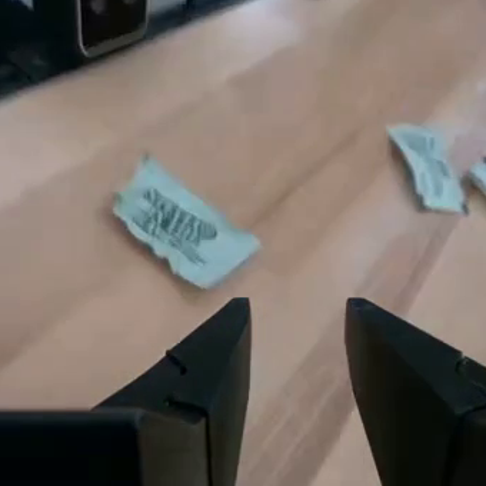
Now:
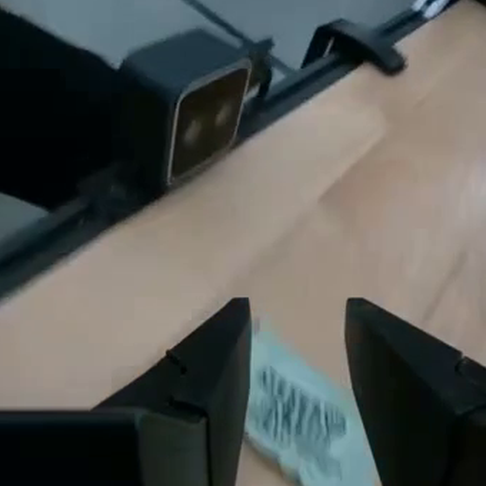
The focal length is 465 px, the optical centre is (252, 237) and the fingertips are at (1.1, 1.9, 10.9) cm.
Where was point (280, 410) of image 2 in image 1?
[159, 218]
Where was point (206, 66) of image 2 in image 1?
out of view
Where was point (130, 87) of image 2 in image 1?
out of view
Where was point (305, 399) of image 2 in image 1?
[183, 215]
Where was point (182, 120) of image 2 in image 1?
out of view
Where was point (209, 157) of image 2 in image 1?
[123, 36]
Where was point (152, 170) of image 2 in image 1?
[65, 38]
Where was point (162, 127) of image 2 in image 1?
out of view
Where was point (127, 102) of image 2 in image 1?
out of view
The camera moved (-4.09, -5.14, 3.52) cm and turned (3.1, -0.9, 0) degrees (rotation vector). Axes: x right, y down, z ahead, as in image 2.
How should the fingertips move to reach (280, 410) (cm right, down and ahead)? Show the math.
In image 1: (159, 218)
Lens distortion: small
With the camera's turn undone = (159, 218) rotated by (-3.1, 0.9, 0) degrees = (167, 243)
Parallax in y = 243 - 410 = -167 px
Pixels from centre = 243 - 237 = 6 px
Depth = (focal length * move down - pixels from centre * move ahead) / parallax = (465 * (-5.14) - 6 * 3.52) / (-167) = (-2390.1 - 21.12) / (-167) = -2411.22 / (-167) = 14.4 cm
Right of the camera = (x - centre x) * depth / focal length = (280 - 252) * 14.4 / 465 = 0.9 cm
Down from the camera = (y - centre y) * depth / focal length = (410 - 237) * 14.4 / 465 = 5.4 cm
Offset = (right, down, depth) - fingertips = (0.9, 5.4, 14.4) - (1.1, 1.9, 10.9) = (-0.2, 3.5, 3.5) cm
Between the fingers? no
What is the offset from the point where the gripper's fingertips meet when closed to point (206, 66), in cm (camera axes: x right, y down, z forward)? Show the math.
In image 1: out of view, so can't triangulate
Estimated depth ≈ 16.2 cm
Right of the camera = (x - centre x) * depth / focal length = (206 - 252) * 16.2 / 465 = -1.6 cm
Down from the camera = (y - centre y) * depth / focal length = (66 - 237) * 16.2 / 465 = -6.0 cm
Offset = (right, down, depth) - fingertips = (-1.6, -6.0, 16.2) - (1.1, 1.9, 10.9) = (-2.7, -7.9, 5.3) cm
Between the fingers? no
